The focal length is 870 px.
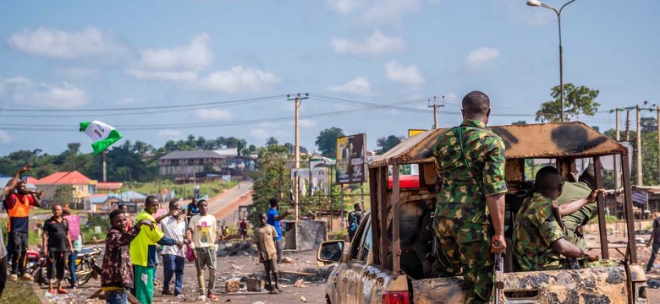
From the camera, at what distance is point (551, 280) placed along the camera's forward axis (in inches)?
220

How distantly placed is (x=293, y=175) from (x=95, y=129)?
27657 mm

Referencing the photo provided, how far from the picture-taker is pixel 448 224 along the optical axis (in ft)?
17.1

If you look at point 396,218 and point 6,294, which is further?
point 6,294

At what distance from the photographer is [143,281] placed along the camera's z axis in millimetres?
10812

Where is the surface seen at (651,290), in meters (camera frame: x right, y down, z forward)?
(5.36, 2.32, 14.55)

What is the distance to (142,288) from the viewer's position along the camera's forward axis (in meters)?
10.8

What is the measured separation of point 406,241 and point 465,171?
2005mm

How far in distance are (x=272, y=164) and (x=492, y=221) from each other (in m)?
53.1

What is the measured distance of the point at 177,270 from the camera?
50.8 feet

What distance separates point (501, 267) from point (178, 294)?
11.2m

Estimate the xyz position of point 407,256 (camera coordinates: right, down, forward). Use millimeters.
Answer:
(622, 840, 7012)

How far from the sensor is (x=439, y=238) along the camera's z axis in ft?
17.6

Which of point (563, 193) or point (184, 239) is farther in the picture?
point (184, 239)

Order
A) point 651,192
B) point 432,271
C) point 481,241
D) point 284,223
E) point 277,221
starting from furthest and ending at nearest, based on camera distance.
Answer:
point 651,192 > point 284,223 > point 277,221 > point 432,271 > point 481,241

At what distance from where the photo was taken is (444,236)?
5289 millimetres

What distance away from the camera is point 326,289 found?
8.48 meters

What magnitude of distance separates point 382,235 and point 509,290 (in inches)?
40.9

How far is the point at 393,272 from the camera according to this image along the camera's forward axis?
18.5ft

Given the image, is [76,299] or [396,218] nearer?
[396,218]

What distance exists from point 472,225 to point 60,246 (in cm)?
1213

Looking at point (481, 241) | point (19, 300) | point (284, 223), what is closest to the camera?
point (481, 241)

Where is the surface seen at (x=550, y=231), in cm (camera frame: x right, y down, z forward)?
(145, 52, 572)
